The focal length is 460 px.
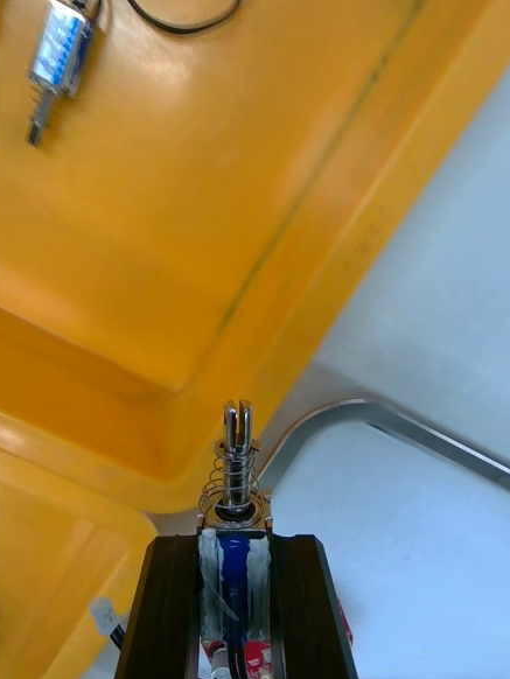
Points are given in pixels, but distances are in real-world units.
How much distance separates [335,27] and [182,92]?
6.7cm

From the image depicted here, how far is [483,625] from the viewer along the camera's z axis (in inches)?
12.20

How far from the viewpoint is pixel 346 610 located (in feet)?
0.970

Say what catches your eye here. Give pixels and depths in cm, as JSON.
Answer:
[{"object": "metal tray", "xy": [354, 411], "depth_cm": 21.6}]

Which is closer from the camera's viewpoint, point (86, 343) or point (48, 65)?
point (48, 65)

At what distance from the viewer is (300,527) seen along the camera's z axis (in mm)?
270

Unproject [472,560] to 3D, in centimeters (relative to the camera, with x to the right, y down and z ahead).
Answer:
(13.5, 13.8, 28.9)

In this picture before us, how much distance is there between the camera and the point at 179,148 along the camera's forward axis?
19.4 cm

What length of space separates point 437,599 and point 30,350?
11.35 inches

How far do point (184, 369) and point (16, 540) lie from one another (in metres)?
0.145

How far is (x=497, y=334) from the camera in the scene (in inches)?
9.51

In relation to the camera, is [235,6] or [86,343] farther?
[86,343]

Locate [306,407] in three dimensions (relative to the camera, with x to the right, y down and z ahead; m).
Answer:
(0.027, 0.036, 0.247)

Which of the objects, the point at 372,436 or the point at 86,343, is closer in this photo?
the point at 86,343

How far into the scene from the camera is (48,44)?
0.163m

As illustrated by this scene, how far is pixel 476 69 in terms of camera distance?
0.134 meters

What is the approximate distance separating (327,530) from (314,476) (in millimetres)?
39

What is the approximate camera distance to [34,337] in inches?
8.26
